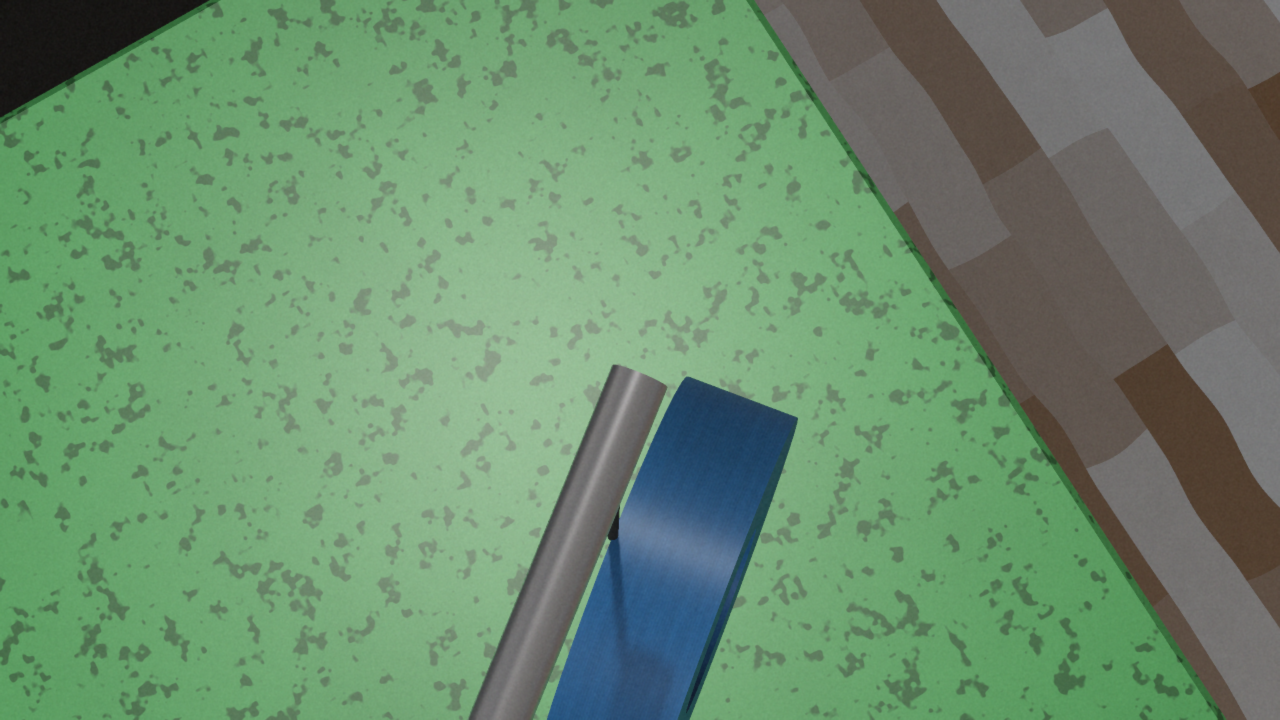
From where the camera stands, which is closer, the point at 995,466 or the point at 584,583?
the point at 584,583

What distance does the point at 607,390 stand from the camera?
483mm

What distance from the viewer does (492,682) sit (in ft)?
1.564

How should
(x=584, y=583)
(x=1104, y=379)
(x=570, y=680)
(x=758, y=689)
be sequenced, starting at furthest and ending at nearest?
(x=1104, y=379) > (x=758, y=689) > (x=570, y=680) > (x=584, y=583)

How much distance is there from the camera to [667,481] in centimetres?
55.3

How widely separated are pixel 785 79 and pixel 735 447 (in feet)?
0.772

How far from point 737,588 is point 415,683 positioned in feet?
0.528

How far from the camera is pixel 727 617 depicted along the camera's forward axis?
60.8cm

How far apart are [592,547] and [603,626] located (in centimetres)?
7.1

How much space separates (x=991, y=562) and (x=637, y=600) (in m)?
0.222

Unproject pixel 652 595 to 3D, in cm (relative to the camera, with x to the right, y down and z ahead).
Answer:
(0.2, 3.6, 54.8)

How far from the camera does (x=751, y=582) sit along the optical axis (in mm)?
755

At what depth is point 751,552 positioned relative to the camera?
0.605 metres

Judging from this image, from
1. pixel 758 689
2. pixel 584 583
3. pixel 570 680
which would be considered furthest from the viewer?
pixel 758 689

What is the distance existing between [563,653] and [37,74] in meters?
0.420

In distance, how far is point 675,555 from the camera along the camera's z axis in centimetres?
54.9

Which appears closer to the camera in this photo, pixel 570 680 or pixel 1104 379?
pixel 570 680

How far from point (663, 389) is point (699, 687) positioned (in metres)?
0.126

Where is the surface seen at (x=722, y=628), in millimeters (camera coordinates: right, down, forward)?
(14, 45, 603)

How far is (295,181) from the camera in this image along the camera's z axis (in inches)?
30.53

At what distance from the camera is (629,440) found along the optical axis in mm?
481

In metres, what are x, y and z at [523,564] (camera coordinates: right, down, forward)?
(-0.024, 0.043, 0.755)
